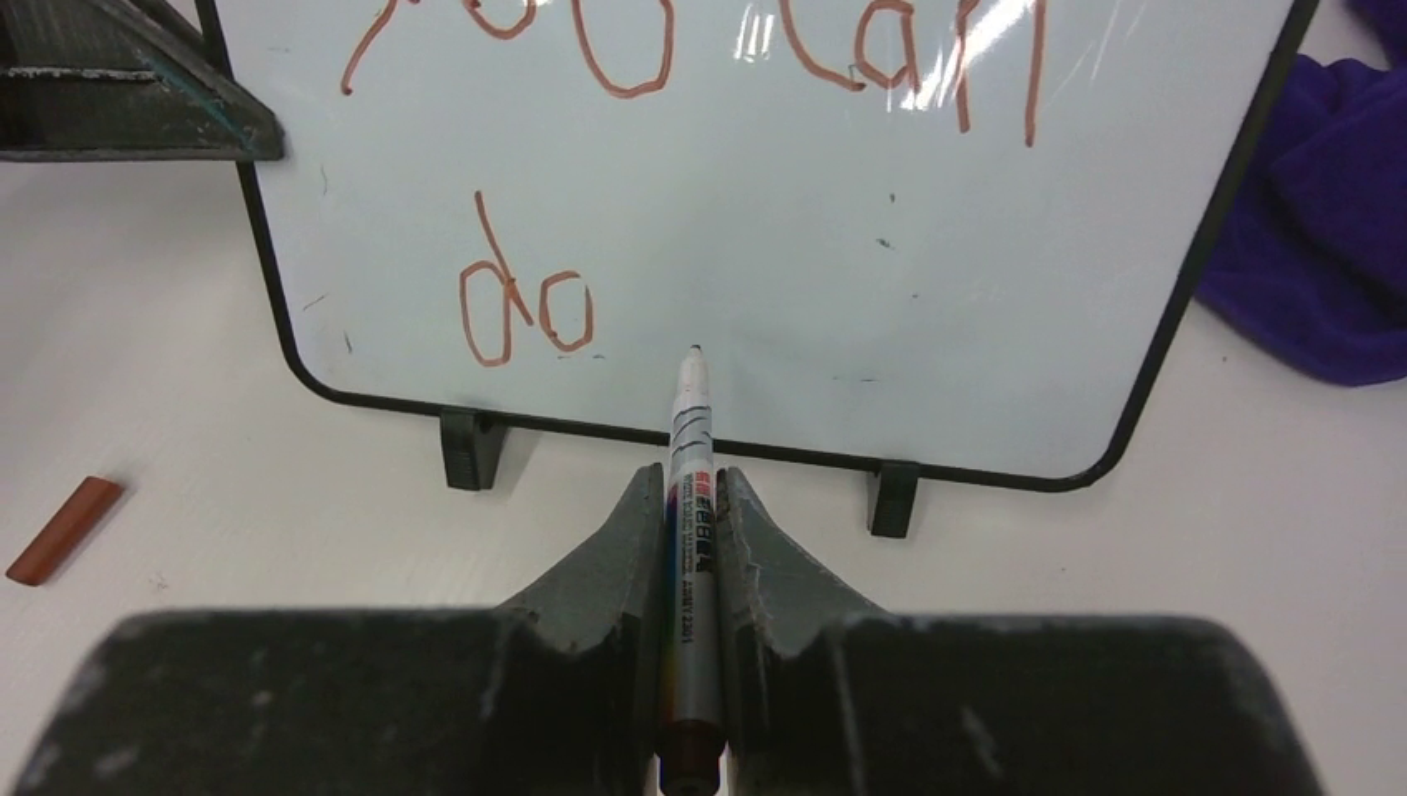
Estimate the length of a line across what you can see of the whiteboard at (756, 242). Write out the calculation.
Actual size: about 29.5 cm
Edge pixels: (266, 242), (1192, 242)
Size in pixels = 1192 - 266 = 926 px
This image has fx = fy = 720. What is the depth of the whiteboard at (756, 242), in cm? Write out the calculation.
Depth = focal length * actual size / size in pixels = 720 * 29.5 / 926 = 22.9 cm
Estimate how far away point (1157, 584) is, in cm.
27.3
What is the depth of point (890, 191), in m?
0.214
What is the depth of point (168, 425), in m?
0.287
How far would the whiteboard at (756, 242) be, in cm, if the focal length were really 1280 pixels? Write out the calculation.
Depth = focal length * actual size / size in pixels = 1280 * 29.5 / 926 = 40.8 cm
